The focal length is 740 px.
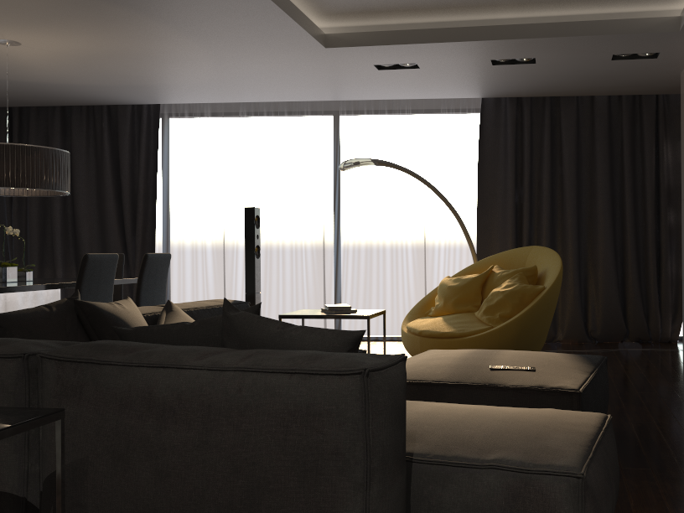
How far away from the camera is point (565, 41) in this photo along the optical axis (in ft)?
17.1

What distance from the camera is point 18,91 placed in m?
7.49

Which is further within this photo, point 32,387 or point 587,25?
point 587,25

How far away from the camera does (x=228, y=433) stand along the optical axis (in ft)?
6.36

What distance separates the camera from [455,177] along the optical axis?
309 inches

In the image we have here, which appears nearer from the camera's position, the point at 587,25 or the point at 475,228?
the point at 587,25

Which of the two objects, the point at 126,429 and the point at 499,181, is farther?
the point at 499,181

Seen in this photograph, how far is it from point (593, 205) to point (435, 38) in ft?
9.29

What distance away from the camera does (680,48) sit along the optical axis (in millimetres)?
5294

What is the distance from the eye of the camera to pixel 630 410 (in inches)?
167

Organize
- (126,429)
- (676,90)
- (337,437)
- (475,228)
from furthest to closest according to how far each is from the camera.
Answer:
(475,228) > (676,90) > (126,429) > (337,437)

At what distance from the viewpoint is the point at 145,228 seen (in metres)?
8.32

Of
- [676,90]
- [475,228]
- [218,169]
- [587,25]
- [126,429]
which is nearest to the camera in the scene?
[126,429]

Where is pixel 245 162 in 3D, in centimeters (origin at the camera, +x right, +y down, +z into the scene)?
(-103, -103, 826)

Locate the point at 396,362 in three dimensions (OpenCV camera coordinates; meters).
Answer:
(0.15, 0.28, 1.96)

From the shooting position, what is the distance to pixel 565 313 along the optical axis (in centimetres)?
732

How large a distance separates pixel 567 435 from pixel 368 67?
15.0ft

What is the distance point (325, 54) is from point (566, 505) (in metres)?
4.56

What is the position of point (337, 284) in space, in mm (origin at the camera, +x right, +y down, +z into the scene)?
(-42, 301, 8025)

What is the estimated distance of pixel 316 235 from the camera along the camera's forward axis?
8095 mm

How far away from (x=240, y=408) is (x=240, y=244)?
6.37m

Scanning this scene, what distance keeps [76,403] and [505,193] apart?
228 inches

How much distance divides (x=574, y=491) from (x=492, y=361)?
5.19 ft
